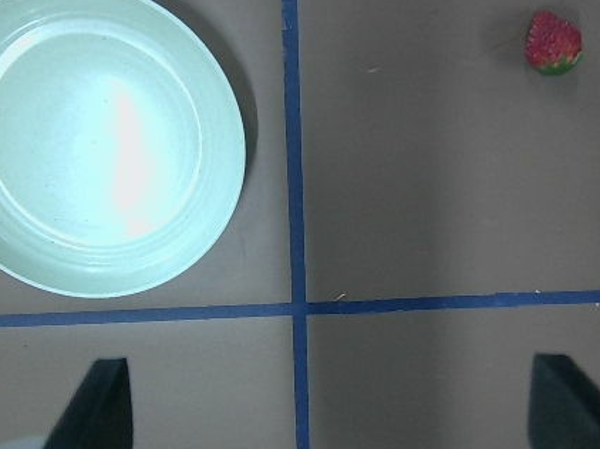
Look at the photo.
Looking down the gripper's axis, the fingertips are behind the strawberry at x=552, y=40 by 255 millimetres.
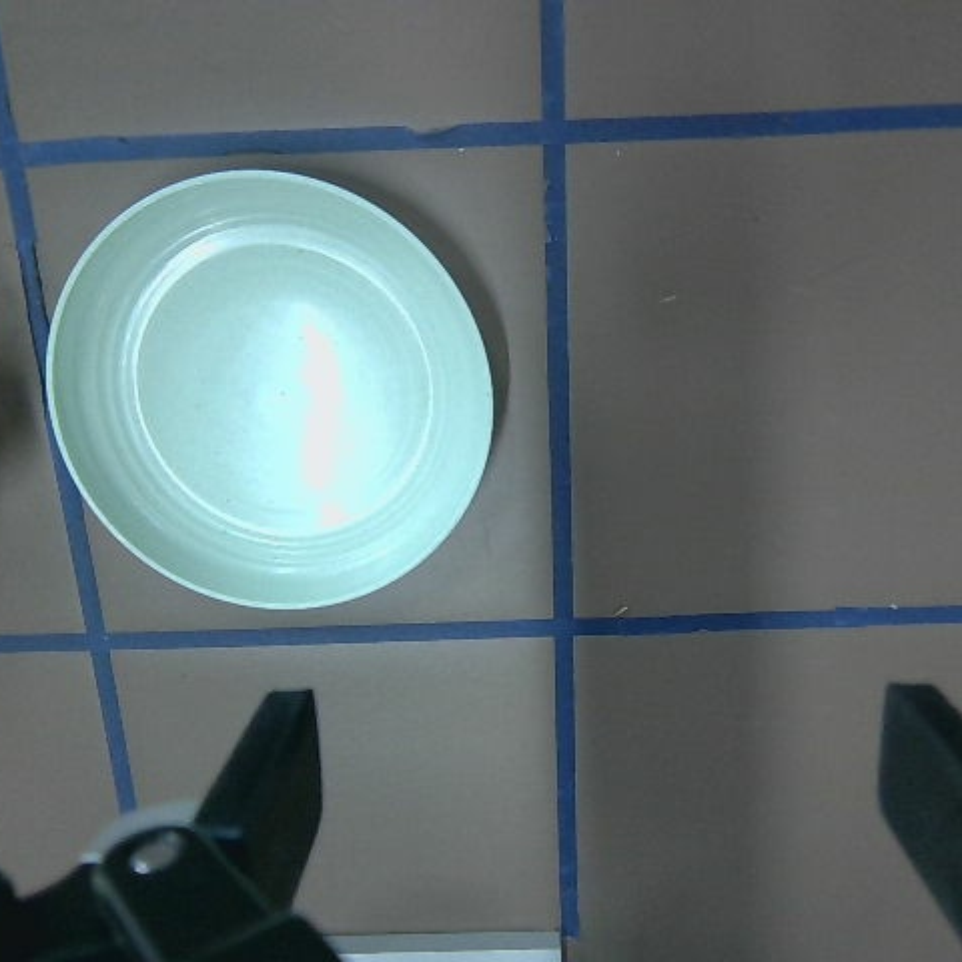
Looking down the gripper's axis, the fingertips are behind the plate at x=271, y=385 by 283 millimetres.
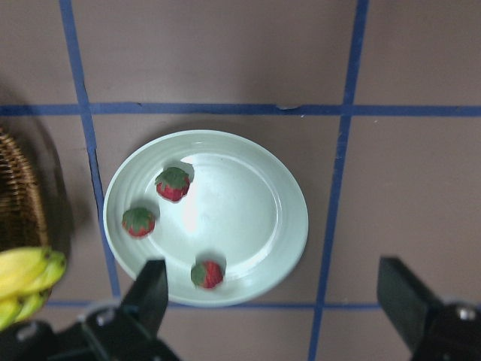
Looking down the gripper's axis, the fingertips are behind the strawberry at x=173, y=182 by 158 millimetres.
